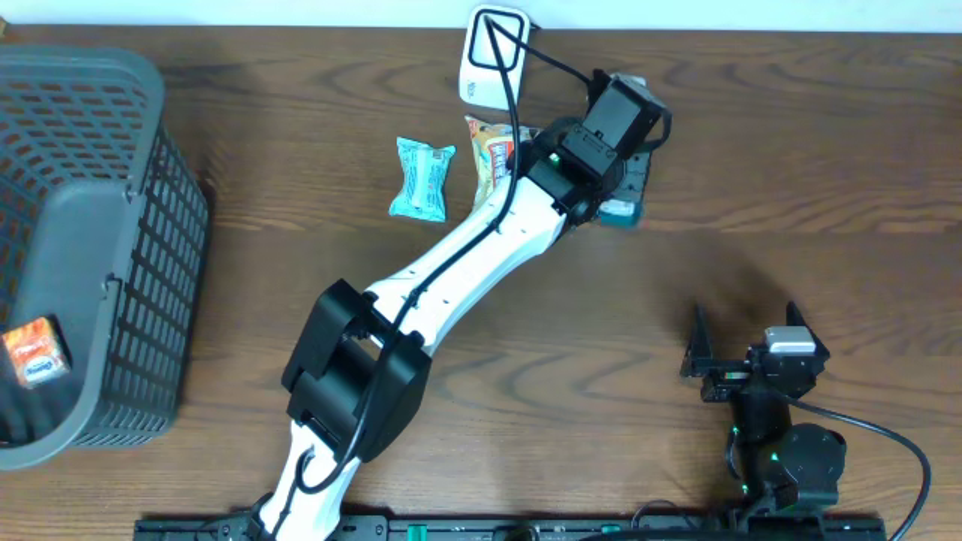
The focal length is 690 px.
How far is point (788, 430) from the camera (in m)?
0.60
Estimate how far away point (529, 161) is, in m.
0.56
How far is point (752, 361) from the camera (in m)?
0.70
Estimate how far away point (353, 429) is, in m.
0.49
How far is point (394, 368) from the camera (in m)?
0.45
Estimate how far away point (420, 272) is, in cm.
49.3
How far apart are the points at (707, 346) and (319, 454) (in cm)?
40.9
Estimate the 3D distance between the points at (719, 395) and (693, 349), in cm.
6.2
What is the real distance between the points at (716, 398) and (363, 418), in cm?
42.7
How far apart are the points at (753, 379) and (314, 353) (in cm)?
44.8
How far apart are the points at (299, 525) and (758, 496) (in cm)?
43.8
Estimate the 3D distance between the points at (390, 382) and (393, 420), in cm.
3.8
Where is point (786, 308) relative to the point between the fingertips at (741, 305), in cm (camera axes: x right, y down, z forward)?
4.8, 0.3, -0.6
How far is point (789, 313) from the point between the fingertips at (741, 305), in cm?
5.0
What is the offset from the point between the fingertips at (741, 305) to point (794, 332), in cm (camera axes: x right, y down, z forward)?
5.4, 2.9, -0.9
